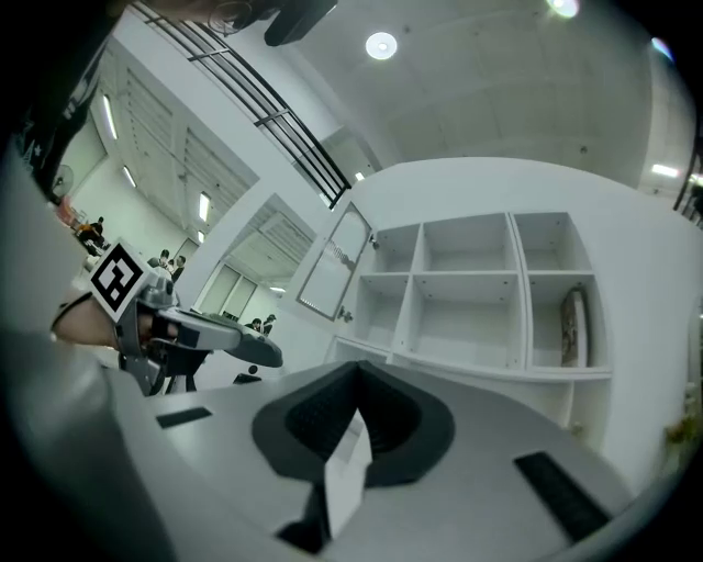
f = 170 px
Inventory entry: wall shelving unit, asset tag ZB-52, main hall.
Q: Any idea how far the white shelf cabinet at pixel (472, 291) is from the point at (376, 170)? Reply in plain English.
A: The direct distance between the white shelf cabinet at pixel (472, 291) and the point at (376, 170) works out to 410cm.
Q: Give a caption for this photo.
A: A fisheye view from a gripper shows a bright white room with wall shelving and a second gripper on the left.
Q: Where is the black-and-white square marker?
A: On the gripper at left
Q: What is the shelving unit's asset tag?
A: The shelving unit's asset tag is ZB-52.
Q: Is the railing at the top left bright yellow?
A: No, it's black.
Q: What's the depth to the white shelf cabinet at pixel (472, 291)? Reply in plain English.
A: The camera is separated from the white shelf cabinet at pixel (472, 291) by 60cm.
